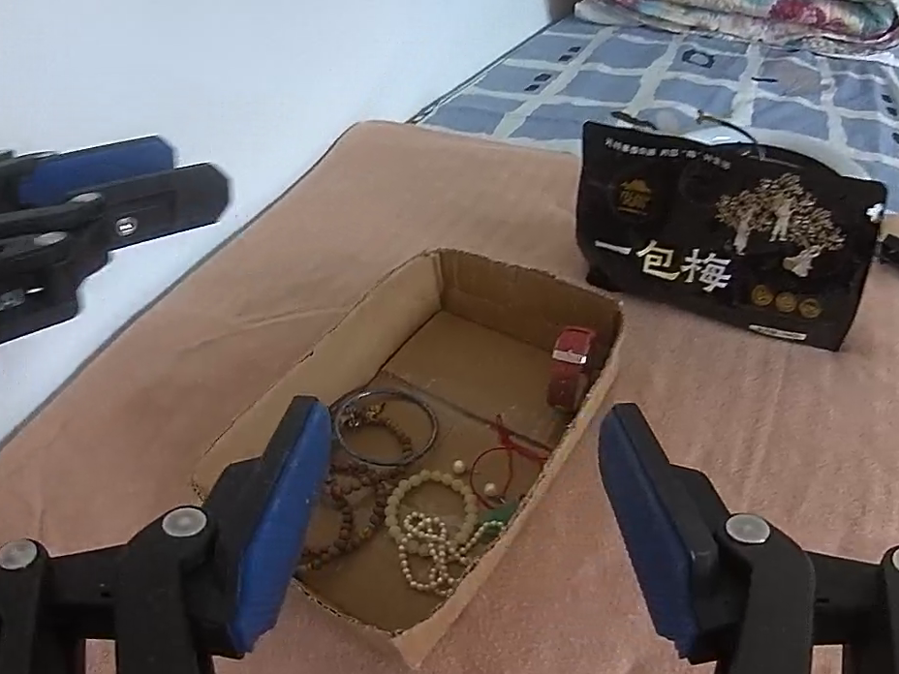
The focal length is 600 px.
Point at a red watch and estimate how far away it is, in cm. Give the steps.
Position in the image: (573, 347)
Opposite edges: (564, 410), (577, 326)
Size in pixels = √((577 - 564)² + (410 - 326)²) = 85 px
Actual size ≈ 5.3 cm
Depth = focal length · actual size / size in pixels = 600 · 5.3 / 85 = 37.4 cm
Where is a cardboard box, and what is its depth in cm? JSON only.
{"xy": [460, 329], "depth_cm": 46.6}
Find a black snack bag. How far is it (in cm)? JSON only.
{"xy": [729, 232], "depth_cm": 40.8}
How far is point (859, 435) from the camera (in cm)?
33.3
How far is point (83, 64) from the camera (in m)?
0.432
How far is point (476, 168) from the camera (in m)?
0.676
